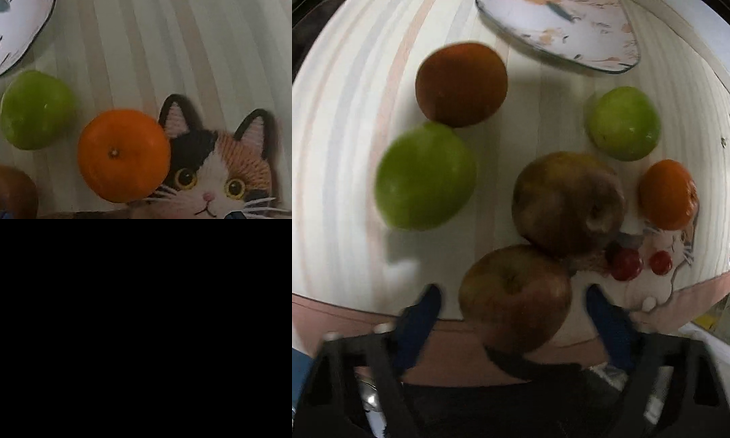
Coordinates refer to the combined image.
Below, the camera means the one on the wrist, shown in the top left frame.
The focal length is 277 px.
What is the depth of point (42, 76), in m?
0.195
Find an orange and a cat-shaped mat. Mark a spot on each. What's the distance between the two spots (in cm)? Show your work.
Orange: pixel (123, 155), depth ≈ 16.6 cm
Cat-shaped mat: pixel (208, 191), depth ≈ 19.7 cm
Offset in the image plane ≈ 7.1 cm
Depth offset = 19.7 − 16.6 = 3.1 cm
Distance = √(offset in the image plane² + depth offset²) = √(7.1² + 3.1²) = 7.7 cm
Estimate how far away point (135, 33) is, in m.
0.221
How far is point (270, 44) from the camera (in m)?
0.192
